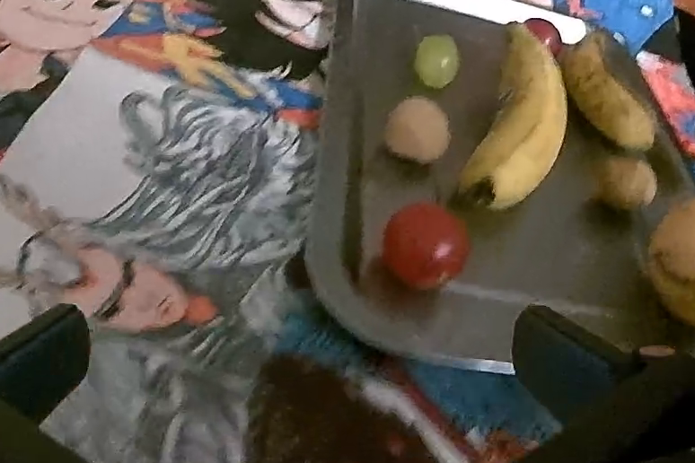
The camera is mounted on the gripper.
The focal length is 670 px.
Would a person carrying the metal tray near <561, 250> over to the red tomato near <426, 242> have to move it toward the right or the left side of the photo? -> left
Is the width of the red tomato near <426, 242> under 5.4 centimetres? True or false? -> true
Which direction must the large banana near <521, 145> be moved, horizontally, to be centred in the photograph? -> left
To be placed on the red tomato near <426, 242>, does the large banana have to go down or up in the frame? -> down
